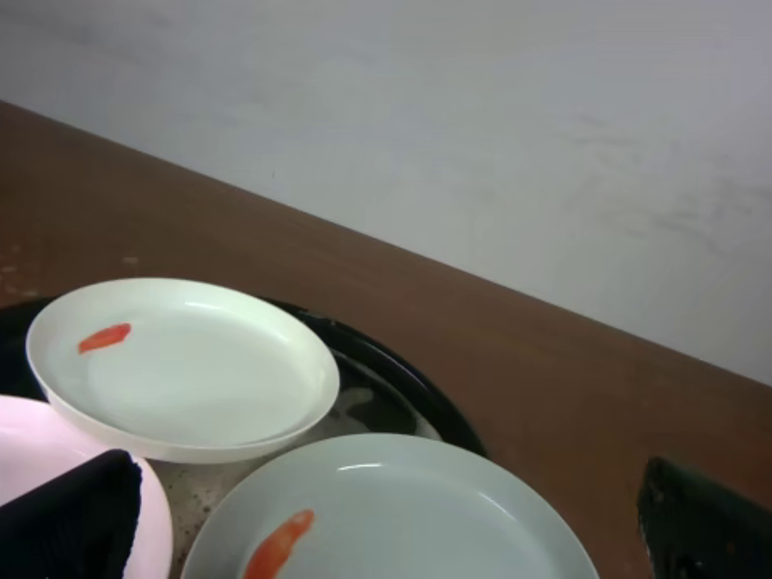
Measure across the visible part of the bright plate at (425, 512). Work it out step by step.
Real size: about 18.1 cm
Edge pixels: (219, 506), (549, 506)
Apparent size = 549 - 219 = 330 px
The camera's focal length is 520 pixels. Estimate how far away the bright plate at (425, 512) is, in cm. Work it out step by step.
Distance = focal length * real size / apparent size = 520 * 18.1 / 330 = 28.5 cm
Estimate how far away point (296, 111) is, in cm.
62.6
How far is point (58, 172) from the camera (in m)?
0.60
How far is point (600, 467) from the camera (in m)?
0.39
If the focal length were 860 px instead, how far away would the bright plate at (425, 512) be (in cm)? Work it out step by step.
Distance = focal length * real size / apparent size = 860 * 18.1 / 330 = 47.2 cm
